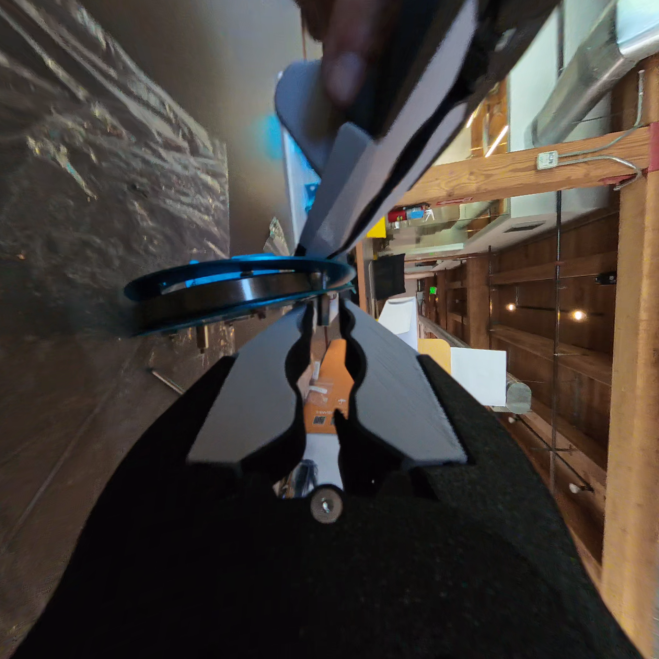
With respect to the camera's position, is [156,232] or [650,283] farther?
[650,283]

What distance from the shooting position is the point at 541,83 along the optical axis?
3.278 m

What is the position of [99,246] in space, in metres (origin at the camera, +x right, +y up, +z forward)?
(-0.113, 0.041, 0.136)

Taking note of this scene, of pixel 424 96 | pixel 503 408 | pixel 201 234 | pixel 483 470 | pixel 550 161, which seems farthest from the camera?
pixel 503 408

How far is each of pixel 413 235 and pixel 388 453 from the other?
4.993 m

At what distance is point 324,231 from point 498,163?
9.428 ft

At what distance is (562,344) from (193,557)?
5463 mm

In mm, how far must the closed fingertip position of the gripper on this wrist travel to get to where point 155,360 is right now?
108

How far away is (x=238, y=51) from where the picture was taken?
0.277 meters

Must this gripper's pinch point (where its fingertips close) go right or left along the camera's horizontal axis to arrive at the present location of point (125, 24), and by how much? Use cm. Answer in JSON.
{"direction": "left", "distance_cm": 11.4}

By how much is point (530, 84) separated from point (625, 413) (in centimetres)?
376.6

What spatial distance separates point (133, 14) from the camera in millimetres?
162

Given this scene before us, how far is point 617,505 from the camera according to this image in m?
2.487

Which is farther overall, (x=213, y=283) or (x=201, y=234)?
(x=201, y=234)

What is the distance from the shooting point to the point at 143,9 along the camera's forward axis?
169 mm

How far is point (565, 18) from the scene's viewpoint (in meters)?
3.009

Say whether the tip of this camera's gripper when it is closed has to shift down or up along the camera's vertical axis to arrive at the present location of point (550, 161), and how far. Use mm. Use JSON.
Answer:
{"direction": "up", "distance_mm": 1274}

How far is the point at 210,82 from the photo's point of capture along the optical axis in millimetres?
231

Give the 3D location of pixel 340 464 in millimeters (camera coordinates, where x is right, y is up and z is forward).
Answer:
(10, -116, 239)

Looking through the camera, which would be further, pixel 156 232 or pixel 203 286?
pixel 156 232

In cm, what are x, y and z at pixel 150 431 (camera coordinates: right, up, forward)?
(-4.5, -2.6, 7.0)

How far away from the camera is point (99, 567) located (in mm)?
47

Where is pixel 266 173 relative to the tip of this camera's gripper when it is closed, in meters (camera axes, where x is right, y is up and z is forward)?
(-0.074, 0.169, 0.174)

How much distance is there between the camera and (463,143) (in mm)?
4186

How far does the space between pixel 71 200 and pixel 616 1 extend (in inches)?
133.30

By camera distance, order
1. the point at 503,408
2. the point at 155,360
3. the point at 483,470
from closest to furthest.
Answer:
the point at 483,470
the point at 155,360
the point at 503,408

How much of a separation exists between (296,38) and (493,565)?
67.8cm
